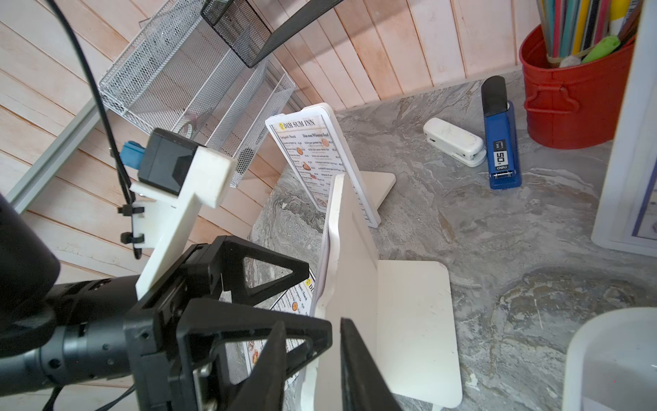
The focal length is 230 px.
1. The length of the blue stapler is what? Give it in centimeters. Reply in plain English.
That's around 15.2 centimeters.
